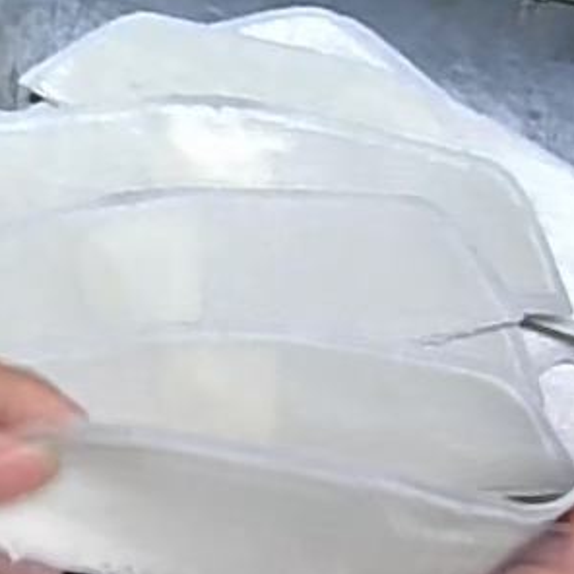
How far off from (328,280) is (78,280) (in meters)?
0.07

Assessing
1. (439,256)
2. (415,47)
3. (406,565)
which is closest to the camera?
(406,565)

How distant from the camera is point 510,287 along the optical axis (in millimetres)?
318

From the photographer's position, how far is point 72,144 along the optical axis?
0.32 metres

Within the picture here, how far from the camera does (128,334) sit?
321 millimetres

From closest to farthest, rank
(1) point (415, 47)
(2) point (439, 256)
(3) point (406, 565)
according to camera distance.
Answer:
1. (3) point (406, 565)
2. (2) point (439, 256)
3. (1) point (415, 47)

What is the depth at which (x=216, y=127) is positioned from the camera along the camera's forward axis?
0.32 m

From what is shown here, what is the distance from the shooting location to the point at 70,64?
1.102ft

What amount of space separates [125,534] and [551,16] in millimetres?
221

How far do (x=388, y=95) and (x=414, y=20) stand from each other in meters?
0.04

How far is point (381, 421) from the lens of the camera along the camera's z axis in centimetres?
32.6

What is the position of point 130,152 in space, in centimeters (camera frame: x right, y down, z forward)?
(-4.5, -3.9, 32.3)

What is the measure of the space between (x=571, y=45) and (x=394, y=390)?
0.13 metres

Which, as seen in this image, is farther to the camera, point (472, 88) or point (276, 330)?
point (472, 88)

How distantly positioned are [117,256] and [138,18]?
7.9cm

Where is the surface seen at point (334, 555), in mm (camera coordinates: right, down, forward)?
(10, 58, 249)

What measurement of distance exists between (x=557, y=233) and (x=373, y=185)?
0.06 m

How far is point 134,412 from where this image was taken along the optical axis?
32.3 centimetres

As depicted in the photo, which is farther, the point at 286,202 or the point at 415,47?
the point at 415,47

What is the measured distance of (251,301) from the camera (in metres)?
0.32

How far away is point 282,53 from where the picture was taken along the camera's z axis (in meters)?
0.34

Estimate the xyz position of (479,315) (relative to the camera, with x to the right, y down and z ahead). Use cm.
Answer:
(5.4, 0.8, 32.0)

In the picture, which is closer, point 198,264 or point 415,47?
point 198,264
